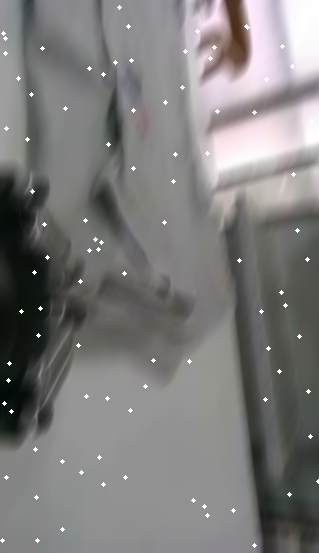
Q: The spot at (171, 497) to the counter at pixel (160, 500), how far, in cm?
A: 2.4 cm
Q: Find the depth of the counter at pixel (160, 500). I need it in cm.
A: 29.1 cm
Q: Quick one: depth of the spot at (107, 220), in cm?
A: 27.8 cm
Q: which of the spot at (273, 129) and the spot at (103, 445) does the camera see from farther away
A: The spot at (273, 129)
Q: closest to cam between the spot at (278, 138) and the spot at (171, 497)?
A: The spot at (171, 497)
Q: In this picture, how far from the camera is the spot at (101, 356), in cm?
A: 25.2 cm
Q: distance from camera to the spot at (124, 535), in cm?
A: 24.0 cm
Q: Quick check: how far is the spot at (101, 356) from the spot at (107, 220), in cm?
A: 10.8 cm
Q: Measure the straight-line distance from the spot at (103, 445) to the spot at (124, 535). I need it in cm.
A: 7.0 cm
